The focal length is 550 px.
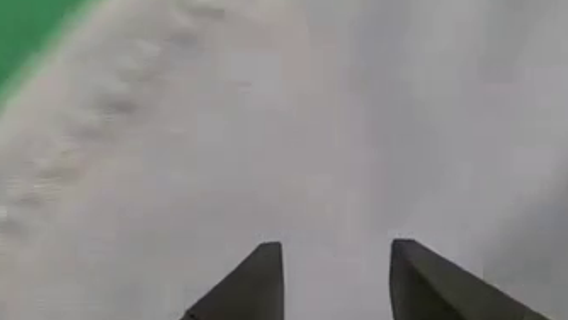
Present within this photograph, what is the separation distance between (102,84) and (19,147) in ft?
0.106

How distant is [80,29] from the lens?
0.577 feet

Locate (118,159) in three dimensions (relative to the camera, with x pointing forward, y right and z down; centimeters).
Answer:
(17.8, -5.4, 0.0)

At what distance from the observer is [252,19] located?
194 mm

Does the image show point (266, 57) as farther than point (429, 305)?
Yes

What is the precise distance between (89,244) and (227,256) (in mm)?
46

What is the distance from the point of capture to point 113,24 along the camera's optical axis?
0.179 meters

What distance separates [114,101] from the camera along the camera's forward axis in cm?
17.9

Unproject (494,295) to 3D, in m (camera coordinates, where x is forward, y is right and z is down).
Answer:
(0.078, 0.030, 0.019)

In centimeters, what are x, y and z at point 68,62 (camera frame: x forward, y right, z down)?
(17.4, -6.8, -3.1)

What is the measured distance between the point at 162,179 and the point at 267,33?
0.207ft

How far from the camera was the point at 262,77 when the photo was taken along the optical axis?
195mm

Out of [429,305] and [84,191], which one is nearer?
[429,305]

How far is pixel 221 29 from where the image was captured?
19.1 cm

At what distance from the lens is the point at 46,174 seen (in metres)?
0.171

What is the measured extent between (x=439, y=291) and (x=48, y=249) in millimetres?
134

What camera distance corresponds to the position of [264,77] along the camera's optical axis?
19.5 centimetres

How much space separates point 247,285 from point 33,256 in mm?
115

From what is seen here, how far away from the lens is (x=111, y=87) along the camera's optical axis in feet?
0.585
